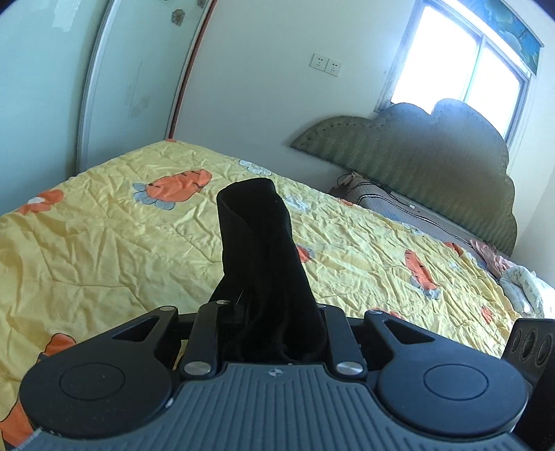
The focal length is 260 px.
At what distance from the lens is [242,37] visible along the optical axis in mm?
1177

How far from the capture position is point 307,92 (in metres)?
1.317

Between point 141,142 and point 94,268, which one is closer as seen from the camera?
point 94,268

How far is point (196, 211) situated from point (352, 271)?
0.993ft

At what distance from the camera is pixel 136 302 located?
246 mm

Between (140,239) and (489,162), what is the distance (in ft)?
6.663

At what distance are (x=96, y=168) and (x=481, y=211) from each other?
218.4 cm

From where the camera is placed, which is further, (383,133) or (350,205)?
(383,133)

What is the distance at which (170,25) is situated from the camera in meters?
0.855

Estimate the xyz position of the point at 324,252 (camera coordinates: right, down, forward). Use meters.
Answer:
(0.096, 0.037, 0.485)

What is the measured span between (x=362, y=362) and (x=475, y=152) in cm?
190.0

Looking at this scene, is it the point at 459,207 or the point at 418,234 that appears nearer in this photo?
the point at 418,234

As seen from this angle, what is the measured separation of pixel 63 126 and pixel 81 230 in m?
0.665

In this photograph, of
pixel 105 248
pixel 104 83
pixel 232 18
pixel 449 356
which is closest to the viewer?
pixel 449 356

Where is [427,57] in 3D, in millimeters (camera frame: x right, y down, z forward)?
(979, -1118, 1144)

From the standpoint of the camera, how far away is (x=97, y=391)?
0.143 feet

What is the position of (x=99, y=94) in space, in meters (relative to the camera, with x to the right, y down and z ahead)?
(-0.642, -0.507, 0.688)

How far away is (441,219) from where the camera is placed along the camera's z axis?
149.4 cm

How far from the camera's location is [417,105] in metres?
1.237

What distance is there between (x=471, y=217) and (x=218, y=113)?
1.899 meters

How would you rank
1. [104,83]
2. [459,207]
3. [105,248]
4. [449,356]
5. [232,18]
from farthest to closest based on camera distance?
1. [459,207]
2. [232,18]
3. [104,83]
4. [105,248]
5. [449,356]

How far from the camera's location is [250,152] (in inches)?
59.48

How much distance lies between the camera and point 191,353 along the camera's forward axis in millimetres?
66
